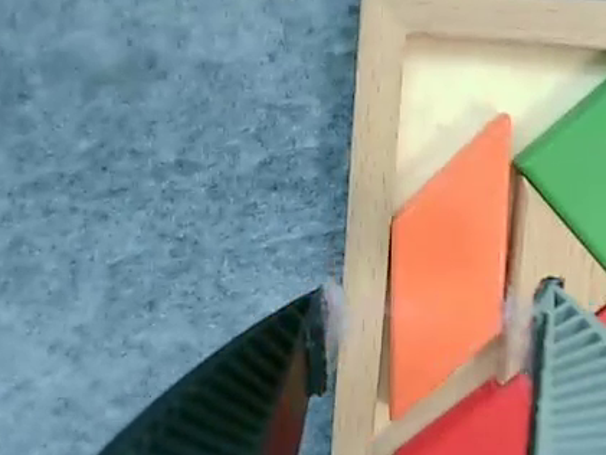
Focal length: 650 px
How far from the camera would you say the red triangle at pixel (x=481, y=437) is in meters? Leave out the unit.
0.151

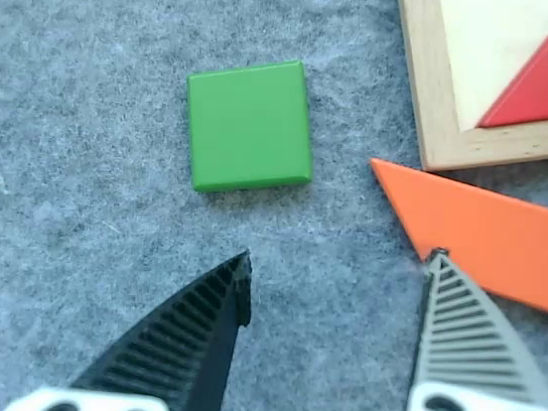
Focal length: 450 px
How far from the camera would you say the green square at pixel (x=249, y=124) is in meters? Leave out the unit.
0.128

